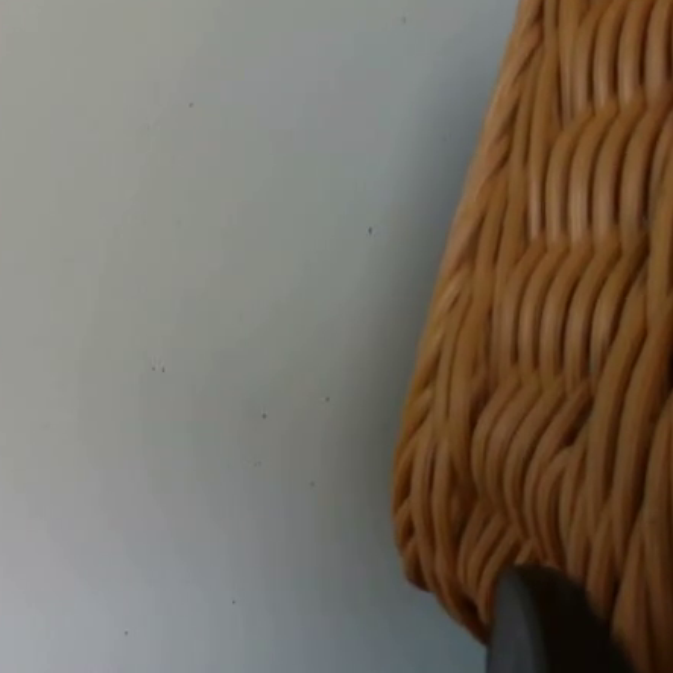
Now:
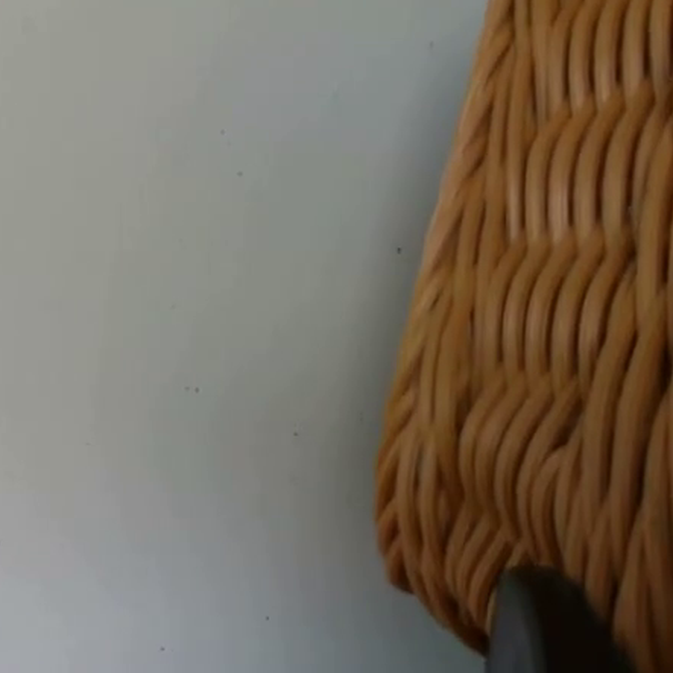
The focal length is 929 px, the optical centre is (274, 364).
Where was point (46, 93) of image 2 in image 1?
[5, 67]
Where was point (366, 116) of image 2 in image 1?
[336, 97]
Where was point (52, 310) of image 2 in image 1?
[11, 290]
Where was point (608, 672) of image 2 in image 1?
on the gripper
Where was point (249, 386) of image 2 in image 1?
[215, 370]
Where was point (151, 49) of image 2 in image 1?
[114, 24]
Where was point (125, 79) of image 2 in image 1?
[88, 54]
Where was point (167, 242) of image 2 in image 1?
[131, 222]
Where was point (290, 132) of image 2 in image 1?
[258, 113]
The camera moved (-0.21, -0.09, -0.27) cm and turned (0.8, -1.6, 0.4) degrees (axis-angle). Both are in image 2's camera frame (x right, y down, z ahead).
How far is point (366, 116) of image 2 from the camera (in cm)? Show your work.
Same point in image 1: (336, 97)
Lens distortion: small
Corrected for the turn = (336, 97) rotated by (-0.8, 1.6, -0.4) degrees = (360, 110)
Disparity in x = 360 - 366 = -6 px, too small to triangulate
Depth by eye ~ 26.5 cm
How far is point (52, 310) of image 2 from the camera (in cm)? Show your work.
Same point in image 1: (11, 290)
Lens distortion: small
Corrected for the turn = (11, 290) rotated by (-0.8, 1.6, -0.4) degrees = (39, 305)
Disparity in x = 39 - 52 = -13 px
Pixels from centre = 39 - 274 = -235 px
Depth = (focal length * move right - pixels from centre * move ahead) / disparity = (929 * (-0.21) - (-235) * (-0.27)) / (-13) = (-195.09 - 63.45) / (-13) = -258.54 / (-13) = 19.9 cm
